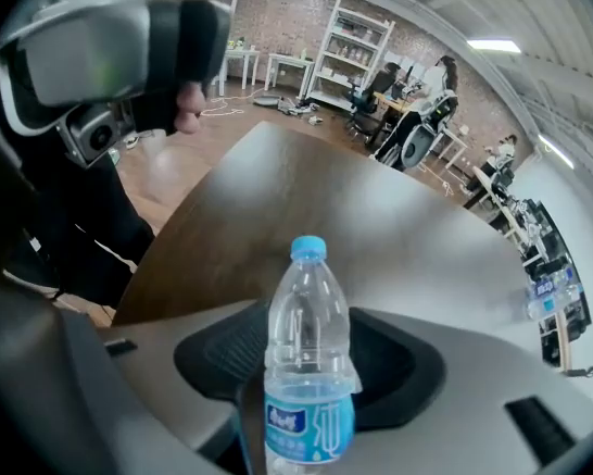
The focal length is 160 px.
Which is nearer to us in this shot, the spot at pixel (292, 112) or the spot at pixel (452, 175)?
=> spot at pixel (292, 112)
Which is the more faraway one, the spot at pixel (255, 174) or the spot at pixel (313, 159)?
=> spot at pixel (313, 159)
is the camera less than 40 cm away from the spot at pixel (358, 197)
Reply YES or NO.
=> YES.
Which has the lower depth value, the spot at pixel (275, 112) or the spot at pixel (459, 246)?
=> spot at pixel (459, 246)
